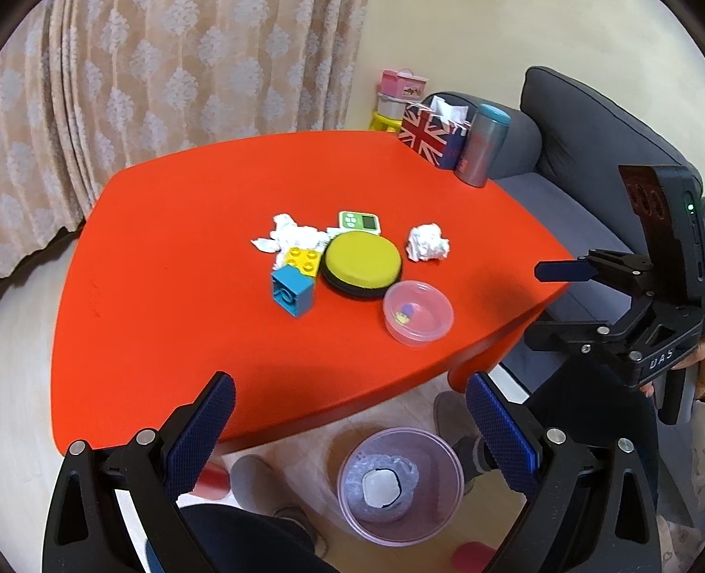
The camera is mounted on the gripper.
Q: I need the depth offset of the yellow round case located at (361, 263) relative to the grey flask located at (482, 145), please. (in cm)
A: About -17.7 centimeters.
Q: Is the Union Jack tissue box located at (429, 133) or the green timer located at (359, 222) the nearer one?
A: The green timer.
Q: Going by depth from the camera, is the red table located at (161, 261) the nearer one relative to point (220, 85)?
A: Yep.
